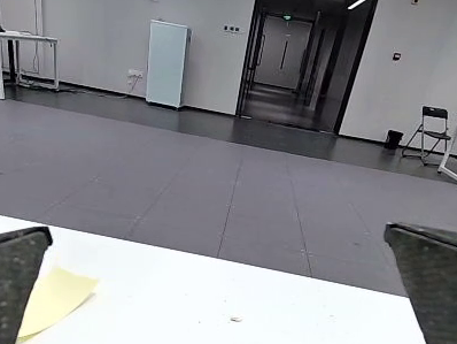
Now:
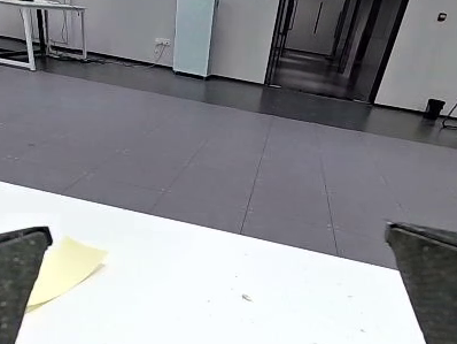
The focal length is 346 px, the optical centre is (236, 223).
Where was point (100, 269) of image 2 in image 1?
[91, 298]
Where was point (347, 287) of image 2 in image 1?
[331, 308]
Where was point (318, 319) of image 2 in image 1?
[307, 340]
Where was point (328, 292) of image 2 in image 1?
[315, 314]
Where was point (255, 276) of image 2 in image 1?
[244, 300]
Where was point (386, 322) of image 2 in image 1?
[370, 340]
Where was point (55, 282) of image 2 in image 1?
[46, 312]
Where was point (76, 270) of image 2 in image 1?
[66, 300]
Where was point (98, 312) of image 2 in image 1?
[91, 341]
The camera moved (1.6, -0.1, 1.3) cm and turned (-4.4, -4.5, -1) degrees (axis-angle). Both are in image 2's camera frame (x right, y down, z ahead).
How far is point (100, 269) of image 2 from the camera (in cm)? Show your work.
Same point in image 1: (91, 298)
Lens distortion: small
With the camera's turn undone = (91, 298) rotated by (4.4, 4.5, 1) degrees = (123, 267)
Disparity in x = 123 - 100 = 23 px
Pixels from centre = 123 - 236 = -113 px
Depth = (focal length · move right - pixels from centre · move ahead) / disparity = (346 · 1.6 - (-113) · 1.3) / 23 = (553.6 - (-146.9)) / 23 = 700.5 / 23 = 30.5 cm
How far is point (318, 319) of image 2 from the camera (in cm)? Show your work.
Same point in image 1: (307, 340)
Lens distortion: small
With the camera's turn undone = (307, 340) rotated by (4.4, 4.5, 1) degrees = (332, 314)
Disparity in x = 332 - 318 = 14 px
Pixels from centre = 332 - 236 = 96 px
Depth = (focal length · move right - pixels from centre · move ahead) / disparity = (346 · 1.6 - 96 · 1.3) / 14 = (553.6 - 124.8) / 14 = 428.8 / 14 = 30.6 cm
